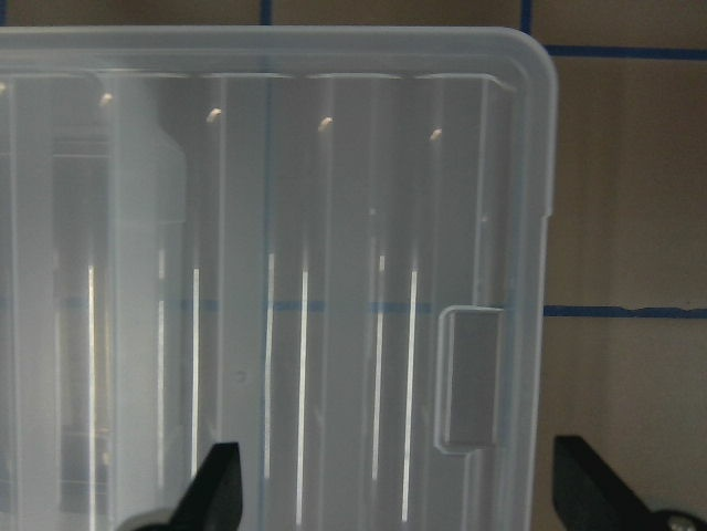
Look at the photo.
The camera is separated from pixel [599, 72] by 46.5 cm.
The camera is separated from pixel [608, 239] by 47.6 cm.
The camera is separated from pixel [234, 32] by 31.8 cm.
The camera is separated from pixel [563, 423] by 48.8 cm.
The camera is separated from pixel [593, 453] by 13.2 cm.
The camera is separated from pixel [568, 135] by 47.0 cm.
